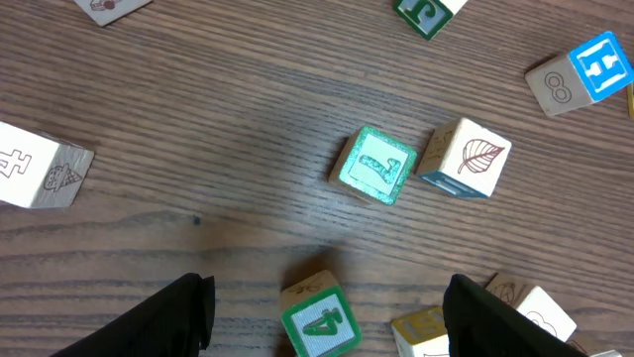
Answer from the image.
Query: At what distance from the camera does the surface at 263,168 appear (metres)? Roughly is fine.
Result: 0.18 metres
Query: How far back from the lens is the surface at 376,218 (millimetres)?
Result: 181 millimetres
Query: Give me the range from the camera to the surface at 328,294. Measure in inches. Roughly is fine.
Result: 6 inches
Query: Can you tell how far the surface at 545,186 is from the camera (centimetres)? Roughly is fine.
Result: 19 centimetres
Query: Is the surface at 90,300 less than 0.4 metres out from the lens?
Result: yes
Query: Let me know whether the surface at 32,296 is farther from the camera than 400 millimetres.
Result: no
